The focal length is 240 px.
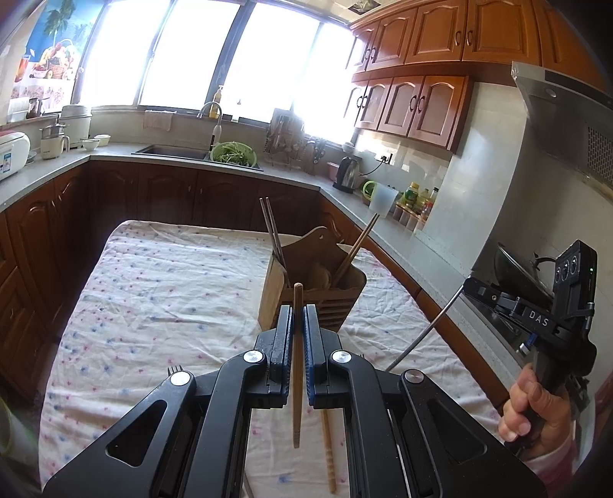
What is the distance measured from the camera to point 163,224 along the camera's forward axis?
554 millimetres

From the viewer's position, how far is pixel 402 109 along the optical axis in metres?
1.111

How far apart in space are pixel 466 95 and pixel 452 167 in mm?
387

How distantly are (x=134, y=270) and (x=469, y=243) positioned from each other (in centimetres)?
112.4

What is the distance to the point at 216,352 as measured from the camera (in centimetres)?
32.1

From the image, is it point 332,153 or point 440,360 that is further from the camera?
point 332,153

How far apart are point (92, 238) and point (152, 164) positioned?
0.659 m

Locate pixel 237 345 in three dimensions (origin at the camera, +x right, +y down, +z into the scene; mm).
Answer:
(-91, 149, 347)

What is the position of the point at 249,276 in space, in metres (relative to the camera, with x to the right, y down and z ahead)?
(-0.100, 0.055, 0.514)

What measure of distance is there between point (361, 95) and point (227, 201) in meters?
1.294

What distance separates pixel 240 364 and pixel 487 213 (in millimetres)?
1030

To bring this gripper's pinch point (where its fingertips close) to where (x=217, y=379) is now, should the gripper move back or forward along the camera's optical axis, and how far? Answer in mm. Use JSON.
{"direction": "back", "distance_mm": 69}

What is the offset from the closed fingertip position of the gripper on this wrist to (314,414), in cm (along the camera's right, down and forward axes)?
(2.8, 19.3, 14.2)

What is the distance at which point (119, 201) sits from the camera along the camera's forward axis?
3.564 ft

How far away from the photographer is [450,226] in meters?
0.890

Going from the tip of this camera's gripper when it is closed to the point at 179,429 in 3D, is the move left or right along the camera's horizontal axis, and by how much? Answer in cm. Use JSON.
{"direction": "left", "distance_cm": 2.9}

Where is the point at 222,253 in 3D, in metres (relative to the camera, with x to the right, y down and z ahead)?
(-0.178, 0.005, 0.559)

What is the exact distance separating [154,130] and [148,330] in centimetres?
169.0

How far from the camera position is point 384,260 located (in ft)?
2.766

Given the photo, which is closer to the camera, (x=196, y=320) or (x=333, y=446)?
(x=333, y=446)

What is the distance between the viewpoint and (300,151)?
5.371ft

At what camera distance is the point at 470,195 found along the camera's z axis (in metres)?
0.786

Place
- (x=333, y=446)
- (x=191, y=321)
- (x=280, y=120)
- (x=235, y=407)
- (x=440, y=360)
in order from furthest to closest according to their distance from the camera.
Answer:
(x=280, y=120) > (x=440, y=360) > (x=191, y=321) > (x=333, y=446) > (x=235, y=407)

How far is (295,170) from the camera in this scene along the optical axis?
1.668 metres

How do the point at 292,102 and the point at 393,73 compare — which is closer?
the point at 393,73

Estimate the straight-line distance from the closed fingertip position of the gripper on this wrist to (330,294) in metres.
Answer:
0.234

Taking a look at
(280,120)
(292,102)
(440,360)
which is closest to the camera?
(440,360)
